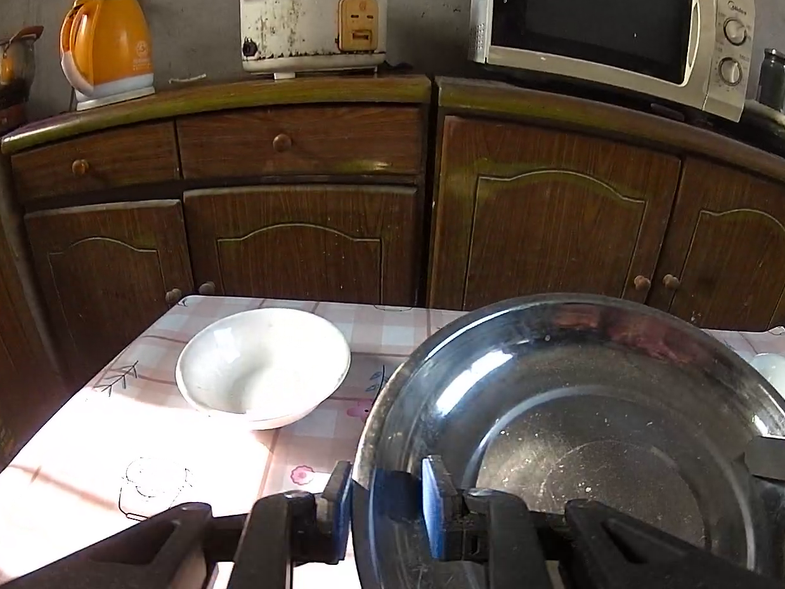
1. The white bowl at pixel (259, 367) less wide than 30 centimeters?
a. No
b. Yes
b. Yes
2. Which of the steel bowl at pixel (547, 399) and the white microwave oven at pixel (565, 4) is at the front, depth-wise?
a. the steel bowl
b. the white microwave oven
a. the steel bowl
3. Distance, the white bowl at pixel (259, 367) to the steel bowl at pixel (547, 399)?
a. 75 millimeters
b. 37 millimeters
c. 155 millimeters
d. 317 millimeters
d. 317 millimeters
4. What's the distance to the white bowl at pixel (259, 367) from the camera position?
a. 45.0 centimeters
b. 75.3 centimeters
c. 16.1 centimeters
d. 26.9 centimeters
a. 45.0 centimeters
